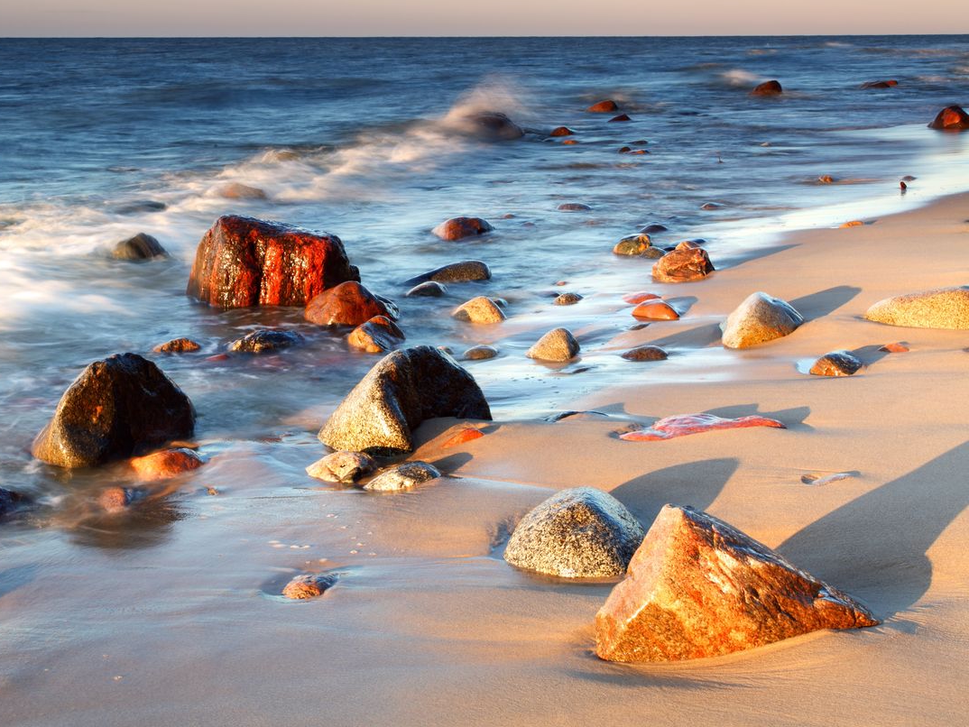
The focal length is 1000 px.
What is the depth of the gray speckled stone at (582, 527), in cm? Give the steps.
Endpoints: (512, 533), (644, 533)
Physical span ≈ 35.8 cm
Span in pixels = 644 − 512 = 132 px
Depth = focal length × physical span / span in pixels = 1000 × 35.8 / 132 = 271.2 cm
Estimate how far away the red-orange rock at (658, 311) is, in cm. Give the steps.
Endpoints: (632, 315), (678, 313)
Physical span ≈ 27.5 cm
Span in pixels = √((678 − 632)² + (315 − 313)²) = 46 px
Depth = focal length × physical span / span in pixels = 1000 × 27.5 / 46 = 597.8 cm
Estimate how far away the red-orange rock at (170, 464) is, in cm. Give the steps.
Endpoints: (135, 473), (196, 454)
Physical span ≈ 25.3 cm
Span in pixels = √((196 − 135)² + (473 − 454)²) = 64 px
Depth = focal length × physical span / span in pixels = 1000 × 25.3 / 64 = 395.3 cm
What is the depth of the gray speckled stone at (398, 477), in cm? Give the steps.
Endpoints: (366, 490), (434, 466)
Physical span ≈ 25.4 cm
Span in pixels = √((434 − 366)² + (490 − 466)²) = 72 px
Depth = focal length × physical span / span in pixels = 1000 × 25.4 / 72 = 352.8 cm
